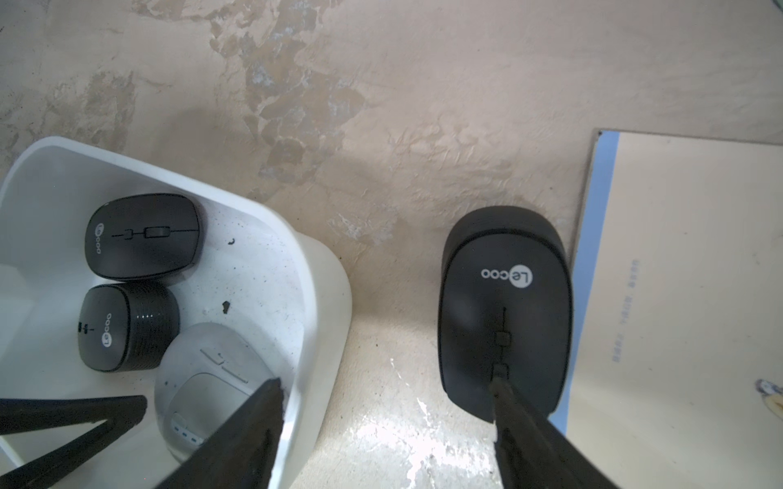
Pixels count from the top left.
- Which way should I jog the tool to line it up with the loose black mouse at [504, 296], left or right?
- right
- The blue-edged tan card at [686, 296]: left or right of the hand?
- right
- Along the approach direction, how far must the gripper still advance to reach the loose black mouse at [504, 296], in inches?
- roughly 1.4 in
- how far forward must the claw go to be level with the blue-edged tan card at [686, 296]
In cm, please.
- roughly 4.0 cm
